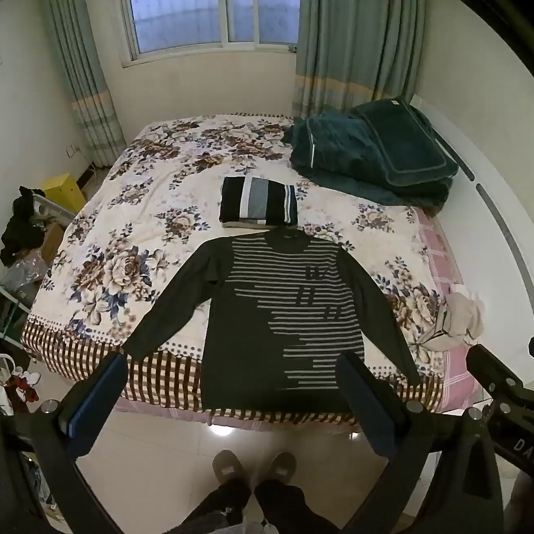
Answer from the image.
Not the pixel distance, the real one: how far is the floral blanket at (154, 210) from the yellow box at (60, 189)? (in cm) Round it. Approx. 107 cm.
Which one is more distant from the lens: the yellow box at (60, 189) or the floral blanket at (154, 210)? The yellow box.
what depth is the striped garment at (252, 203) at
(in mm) Approx. 880 mm.
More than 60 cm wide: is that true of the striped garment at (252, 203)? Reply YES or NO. NO.
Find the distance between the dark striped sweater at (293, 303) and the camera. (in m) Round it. Approx. 0.77 m.
